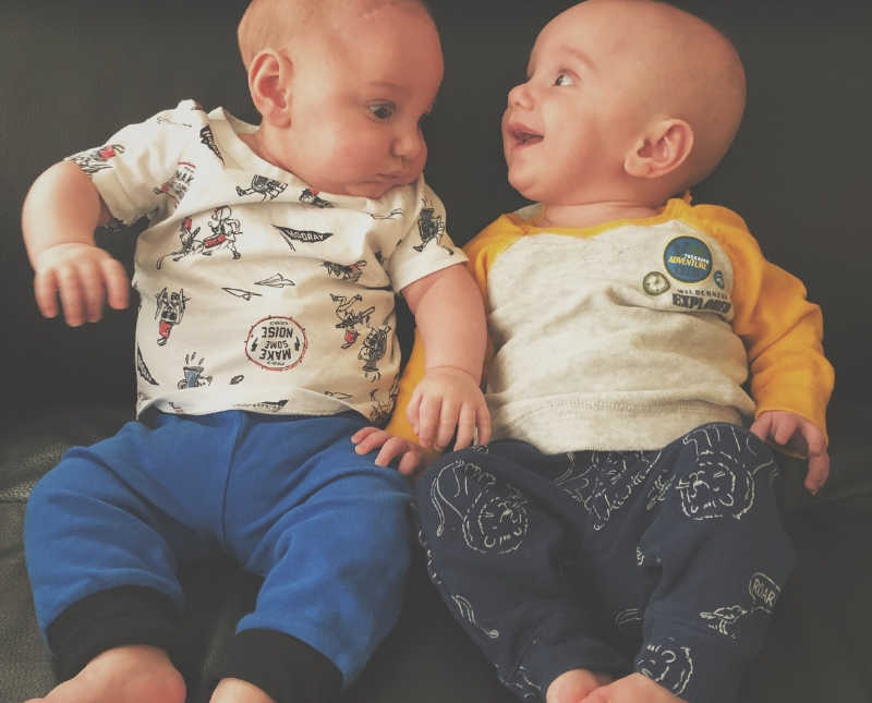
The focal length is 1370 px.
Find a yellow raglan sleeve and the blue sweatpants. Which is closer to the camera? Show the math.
Yellow raglan sleeve: pixel (775, 325), depth ≈ 96.1 cm
Blue sweatpants: pixel (238, 516), depth ≈ 86.0 cm
Compare the depths: 86.0 < 96.1
Answer: blue sweatpants
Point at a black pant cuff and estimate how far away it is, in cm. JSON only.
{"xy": [110, 626], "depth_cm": 76.4}
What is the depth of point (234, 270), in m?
0.915
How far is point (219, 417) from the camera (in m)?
0.895
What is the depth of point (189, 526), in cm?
86.3
